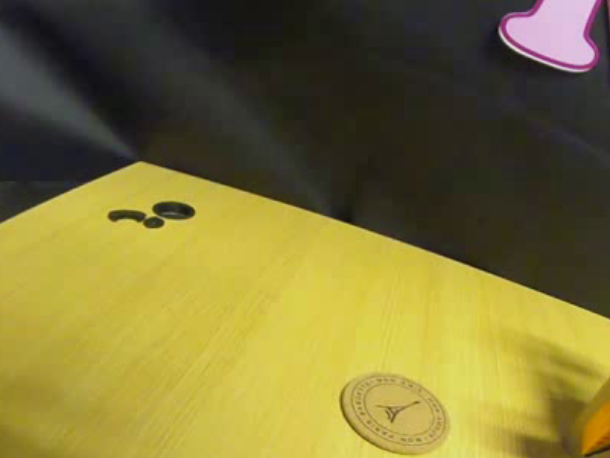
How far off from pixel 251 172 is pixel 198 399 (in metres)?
0.435

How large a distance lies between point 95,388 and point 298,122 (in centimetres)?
45.3

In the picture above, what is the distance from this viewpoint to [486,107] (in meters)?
0.543

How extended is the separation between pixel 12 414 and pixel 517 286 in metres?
0.642

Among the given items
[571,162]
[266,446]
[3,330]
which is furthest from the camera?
[571,162]

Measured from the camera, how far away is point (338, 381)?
36.3 centimetres

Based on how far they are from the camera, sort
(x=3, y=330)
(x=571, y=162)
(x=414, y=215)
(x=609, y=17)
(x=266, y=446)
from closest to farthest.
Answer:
1. (x=266, y=446)
2. (x=3, y=330)
3. (x=609, y=17)
4. (x=571, y=162)
5. (x=414, y=215)

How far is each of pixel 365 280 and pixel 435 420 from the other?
22.9 cm

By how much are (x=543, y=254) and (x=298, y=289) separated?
1.209 ft

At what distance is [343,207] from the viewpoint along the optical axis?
67.9 centimetres

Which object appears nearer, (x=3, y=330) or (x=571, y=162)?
(x=3, y=330)

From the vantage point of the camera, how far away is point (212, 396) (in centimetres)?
31.5

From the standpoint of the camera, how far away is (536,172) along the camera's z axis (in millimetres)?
568

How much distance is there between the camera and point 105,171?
2.316 ft

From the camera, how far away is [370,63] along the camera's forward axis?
55.2 cm

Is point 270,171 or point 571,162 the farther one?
point 270,171

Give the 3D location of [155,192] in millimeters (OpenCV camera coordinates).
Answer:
(-200, -61, 636)

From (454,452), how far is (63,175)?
66.7 centimetres

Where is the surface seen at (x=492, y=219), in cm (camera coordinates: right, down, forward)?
(25.0, -2.1, 62.5)

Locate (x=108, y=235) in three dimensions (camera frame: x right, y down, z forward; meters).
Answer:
(-0.212, 0.001, 0.499)

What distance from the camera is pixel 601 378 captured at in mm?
471

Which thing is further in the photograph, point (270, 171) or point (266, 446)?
point (270, 171)

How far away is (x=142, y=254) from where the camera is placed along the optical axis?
47.6 cm
